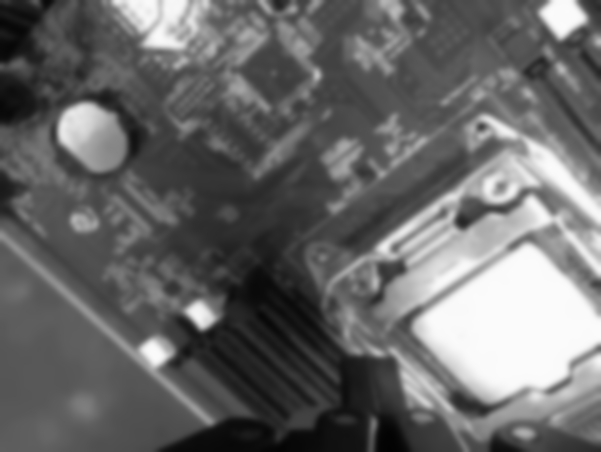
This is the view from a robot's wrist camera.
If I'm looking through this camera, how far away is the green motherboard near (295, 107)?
156 mm or so.

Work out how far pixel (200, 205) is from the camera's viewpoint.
The camera is 173 mm from pixel (200, 205).

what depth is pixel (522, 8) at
About 137 mm.

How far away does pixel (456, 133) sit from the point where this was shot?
It's about 152 mm away.

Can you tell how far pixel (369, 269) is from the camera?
Close to 167 mm.

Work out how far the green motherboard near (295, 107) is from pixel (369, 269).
Roughly 49 mm.

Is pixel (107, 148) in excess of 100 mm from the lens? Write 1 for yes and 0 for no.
1

